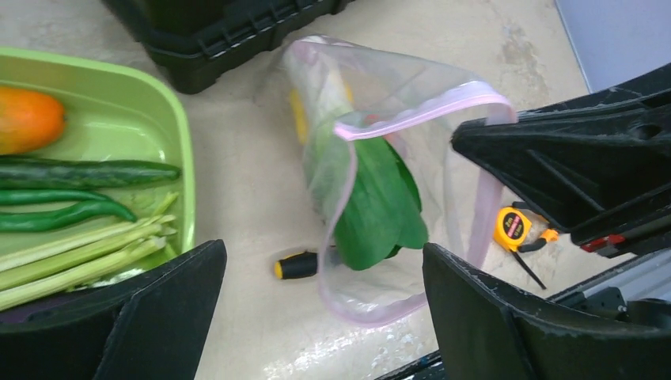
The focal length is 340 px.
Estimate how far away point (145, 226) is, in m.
0.33
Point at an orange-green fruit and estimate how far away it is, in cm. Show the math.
Pixel: (31, 111)
Edge pixels: (32, 91), (32, 150)
Apparent size = 150 − 91 = 59 px
Actual size ≈ 5.4 cm
Depth = focal length × actual size ÷ apparent size = 340 × 5.4 ÷ 59 = 31.1 cm
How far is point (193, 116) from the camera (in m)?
0.40
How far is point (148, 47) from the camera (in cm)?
29.5
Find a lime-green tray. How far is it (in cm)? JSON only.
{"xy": [126, 115], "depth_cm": 36.6}
